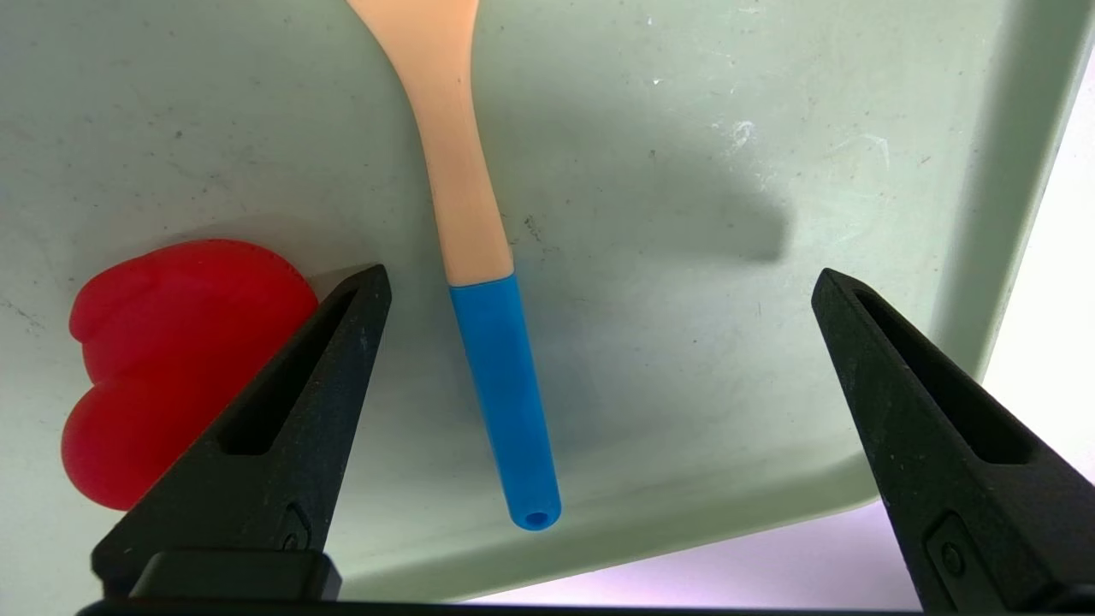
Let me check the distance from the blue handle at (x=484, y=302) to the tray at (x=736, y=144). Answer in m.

0.062 meters

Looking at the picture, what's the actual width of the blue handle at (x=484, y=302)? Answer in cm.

1.4 centimeters

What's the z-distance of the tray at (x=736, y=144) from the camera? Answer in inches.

4.6 inches

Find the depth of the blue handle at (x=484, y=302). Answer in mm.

114 millimeters

